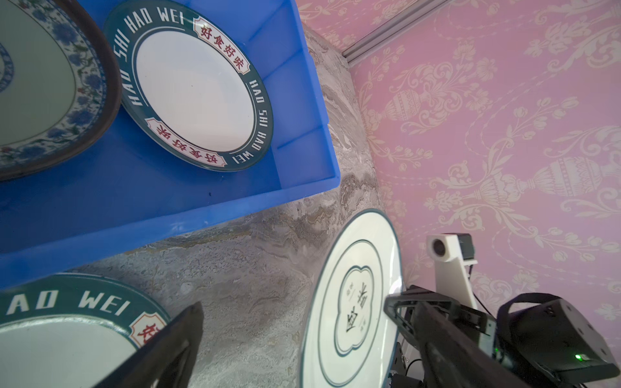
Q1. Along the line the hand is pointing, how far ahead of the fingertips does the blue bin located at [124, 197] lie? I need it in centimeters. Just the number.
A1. 9.9

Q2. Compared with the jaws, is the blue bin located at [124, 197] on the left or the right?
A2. left

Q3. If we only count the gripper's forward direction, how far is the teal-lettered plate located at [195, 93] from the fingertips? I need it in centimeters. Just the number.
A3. 19.7

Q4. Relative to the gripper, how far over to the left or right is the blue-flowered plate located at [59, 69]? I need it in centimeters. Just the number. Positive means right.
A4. -17.2

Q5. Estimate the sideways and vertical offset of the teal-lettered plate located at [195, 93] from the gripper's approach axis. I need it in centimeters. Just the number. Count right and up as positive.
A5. (-12.0, 7.0)

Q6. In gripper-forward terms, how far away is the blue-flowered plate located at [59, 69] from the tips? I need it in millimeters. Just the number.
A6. 112

